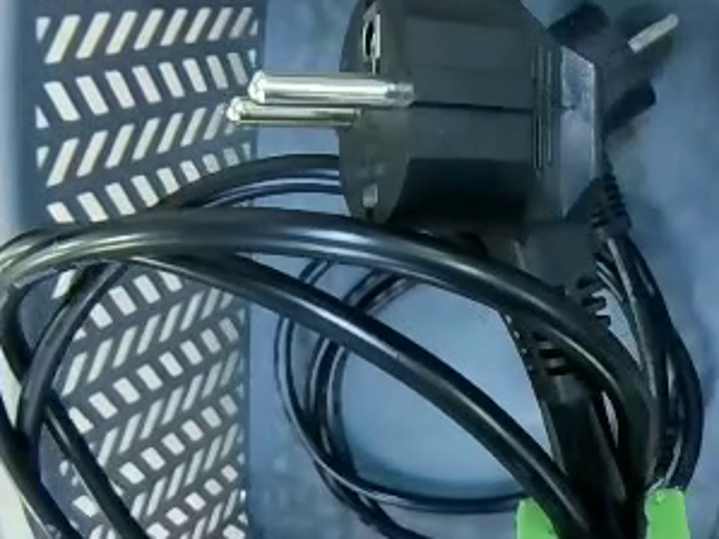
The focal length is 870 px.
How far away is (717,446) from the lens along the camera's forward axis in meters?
0.290

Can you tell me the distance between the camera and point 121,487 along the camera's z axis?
12.13 inches

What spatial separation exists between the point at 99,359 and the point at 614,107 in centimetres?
18.3

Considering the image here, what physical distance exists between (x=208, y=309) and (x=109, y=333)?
0.055 m

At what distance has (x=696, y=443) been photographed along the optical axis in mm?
280

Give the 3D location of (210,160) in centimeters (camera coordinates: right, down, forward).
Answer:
(-5.4, -4.0, 31.1)

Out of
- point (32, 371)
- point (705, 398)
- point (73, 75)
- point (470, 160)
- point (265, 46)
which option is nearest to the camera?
point (470, 160)

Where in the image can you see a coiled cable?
[450, 111]

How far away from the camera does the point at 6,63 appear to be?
8.73 inches

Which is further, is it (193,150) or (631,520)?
(193,150)

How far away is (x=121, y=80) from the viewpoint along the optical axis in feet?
0.852

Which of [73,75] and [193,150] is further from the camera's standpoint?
[193,150]

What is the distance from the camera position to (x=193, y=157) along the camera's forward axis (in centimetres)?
30.3

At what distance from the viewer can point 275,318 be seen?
357mm

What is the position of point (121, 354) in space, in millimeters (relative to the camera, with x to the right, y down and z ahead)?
(-82, 29, 293)

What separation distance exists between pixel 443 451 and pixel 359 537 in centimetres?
6.5

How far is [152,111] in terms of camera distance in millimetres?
277

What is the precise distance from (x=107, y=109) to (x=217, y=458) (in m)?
0.169
